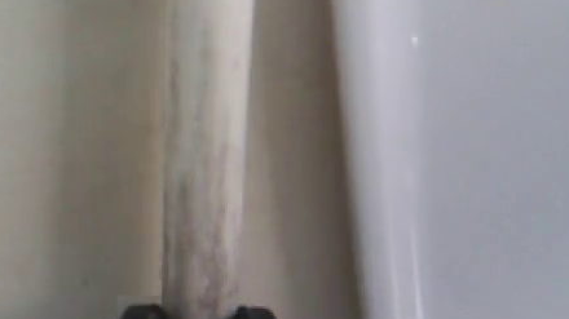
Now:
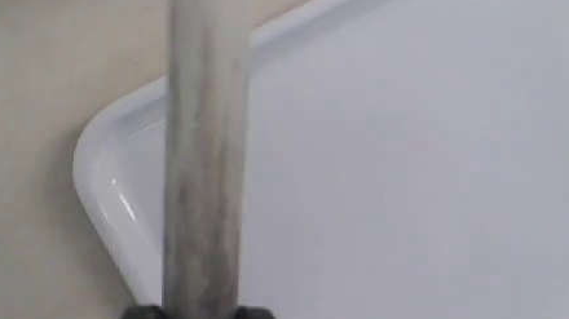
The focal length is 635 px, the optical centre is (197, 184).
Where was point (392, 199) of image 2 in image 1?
out of view
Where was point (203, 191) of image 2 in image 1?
moved
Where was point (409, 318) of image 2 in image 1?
out of view
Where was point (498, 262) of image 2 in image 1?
out of view
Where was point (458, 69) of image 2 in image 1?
out of view
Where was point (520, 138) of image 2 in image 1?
out of view
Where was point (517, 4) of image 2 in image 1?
out of view
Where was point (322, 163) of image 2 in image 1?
out of view
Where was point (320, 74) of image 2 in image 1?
out of view
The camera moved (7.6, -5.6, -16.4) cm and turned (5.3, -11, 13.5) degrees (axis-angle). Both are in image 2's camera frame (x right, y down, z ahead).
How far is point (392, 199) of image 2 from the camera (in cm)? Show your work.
In image 1: out of view, so can't triangulate
Estimated depth ~ 28.1 cm
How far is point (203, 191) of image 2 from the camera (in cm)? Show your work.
In image 1: it moved, so can't triangulate
Estimated depth ~ 10.2 cm
